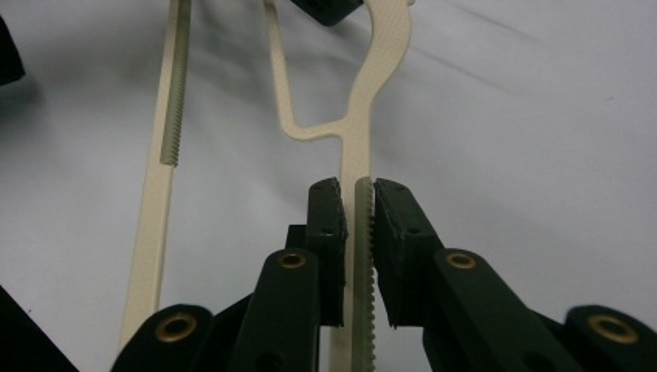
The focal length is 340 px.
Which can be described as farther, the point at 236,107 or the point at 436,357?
the point at 236,107

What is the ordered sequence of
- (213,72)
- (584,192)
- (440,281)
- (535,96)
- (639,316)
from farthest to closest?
1. (213,72)
2. (535,96)
3. (584,192)
4. (639,316)
5. (440,281)

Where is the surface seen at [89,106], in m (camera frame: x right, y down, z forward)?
(-0.151, -0.050, 0.211)

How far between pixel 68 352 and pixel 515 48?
11.49 inches

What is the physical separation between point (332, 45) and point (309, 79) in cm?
3.0

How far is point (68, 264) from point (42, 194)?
0.048 metres

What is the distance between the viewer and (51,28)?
238 millimetres

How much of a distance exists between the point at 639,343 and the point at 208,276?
159 millimetres

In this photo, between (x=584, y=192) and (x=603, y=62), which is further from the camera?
(x=603, y=62)

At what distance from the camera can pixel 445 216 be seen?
0.171 meters

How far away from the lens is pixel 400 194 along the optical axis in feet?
0.291

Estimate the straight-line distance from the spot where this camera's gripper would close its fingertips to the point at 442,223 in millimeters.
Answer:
76

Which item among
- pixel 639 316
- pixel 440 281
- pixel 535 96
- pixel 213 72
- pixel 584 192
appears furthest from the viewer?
pixel 213 72

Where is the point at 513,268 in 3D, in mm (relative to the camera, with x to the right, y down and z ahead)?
(88, 39, 159)

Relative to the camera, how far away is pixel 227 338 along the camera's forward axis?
0.060m

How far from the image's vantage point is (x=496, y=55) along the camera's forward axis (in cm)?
20.5

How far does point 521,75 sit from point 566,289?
0.399 ft

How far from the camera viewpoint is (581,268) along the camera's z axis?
0.514ft

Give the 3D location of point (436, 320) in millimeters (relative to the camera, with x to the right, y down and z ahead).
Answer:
(22, 27, 68)

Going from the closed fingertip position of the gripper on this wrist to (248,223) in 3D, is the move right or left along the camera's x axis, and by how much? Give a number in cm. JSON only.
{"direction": "left", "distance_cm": 5.0}

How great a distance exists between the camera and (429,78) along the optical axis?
0.662ft

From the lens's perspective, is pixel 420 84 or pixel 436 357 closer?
pixel 436 357

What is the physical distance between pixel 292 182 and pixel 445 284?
0.425 ft

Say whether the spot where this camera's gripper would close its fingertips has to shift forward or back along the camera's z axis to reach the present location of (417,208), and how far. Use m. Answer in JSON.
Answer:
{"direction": "back", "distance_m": 0.030}

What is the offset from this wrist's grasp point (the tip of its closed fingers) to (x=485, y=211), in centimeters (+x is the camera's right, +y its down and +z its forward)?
(7.1, 0.7, 5.7)

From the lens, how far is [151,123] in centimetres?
20.3

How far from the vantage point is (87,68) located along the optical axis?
222 millimetres
